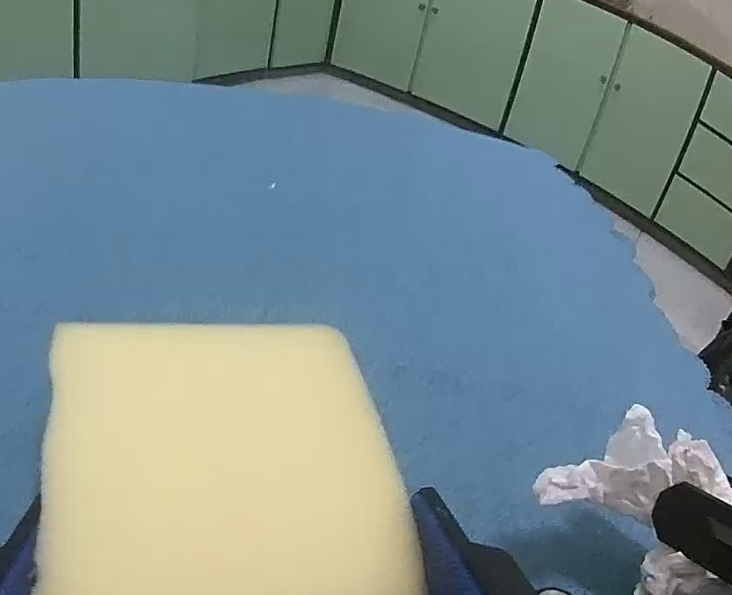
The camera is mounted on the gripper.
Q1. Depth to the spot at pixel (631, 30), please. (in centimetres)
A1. 168.2 cm

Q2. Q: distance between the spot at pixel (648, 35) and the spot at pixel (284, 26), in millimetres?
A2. 1504 mm

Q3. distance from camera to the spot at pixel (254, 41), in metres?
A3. 2.015 m

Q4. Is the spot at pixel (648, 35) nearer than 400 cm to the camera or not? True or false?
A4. true

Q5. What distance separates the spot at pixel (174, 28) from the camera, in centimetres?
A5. 165.0 cm

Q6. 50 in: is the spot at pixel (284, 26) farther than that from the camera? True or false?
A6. true

